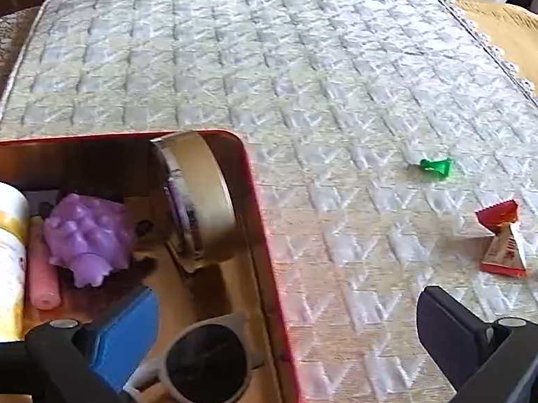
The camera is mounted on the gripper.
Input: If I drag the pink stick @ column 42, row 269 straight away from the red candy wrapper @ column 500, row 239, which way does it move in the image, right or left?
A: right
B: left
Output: B
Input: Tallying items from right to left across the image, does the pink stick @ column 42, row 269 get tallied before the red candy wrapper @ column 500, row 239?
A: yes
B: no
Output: B
